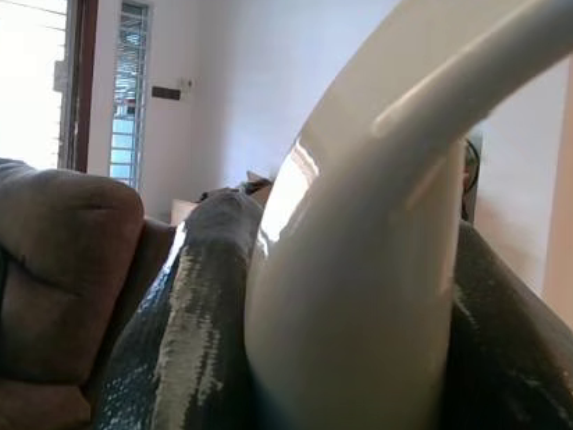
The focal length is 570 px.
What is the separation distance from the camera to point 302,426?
0.196 feet

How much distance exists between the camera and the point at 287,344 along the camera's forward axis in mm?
59

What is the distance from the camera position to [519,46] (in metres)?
0.066

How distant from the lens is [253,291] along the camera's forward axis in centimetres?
6.1

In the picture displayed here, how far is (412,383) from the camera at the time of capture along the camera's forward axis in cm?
6.1

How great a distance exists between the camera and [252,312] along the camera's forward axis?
0.060 metres

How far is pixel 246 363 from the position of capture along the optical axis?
5.9 centimetres
